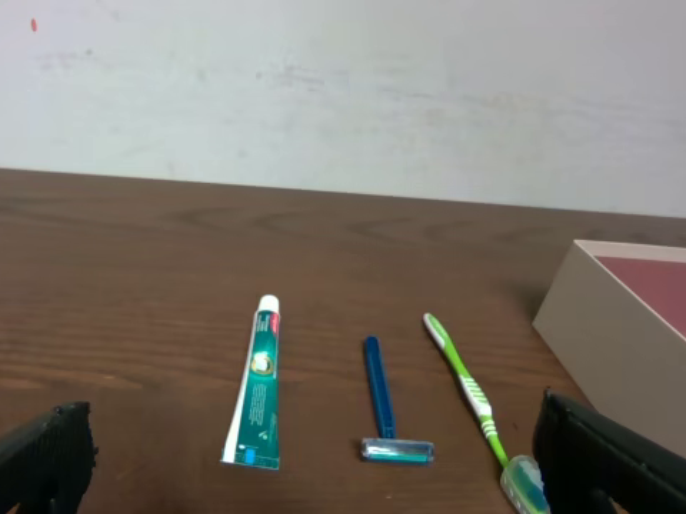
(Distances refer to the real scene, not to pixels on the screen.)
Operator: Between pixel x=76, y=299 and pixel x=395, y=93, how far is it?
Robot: 0.421 meters
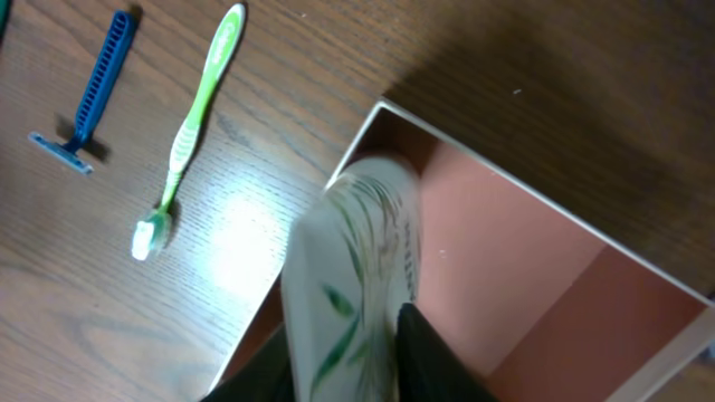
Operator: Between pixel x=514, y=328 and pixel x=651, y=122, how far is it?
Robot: 0.170 meters
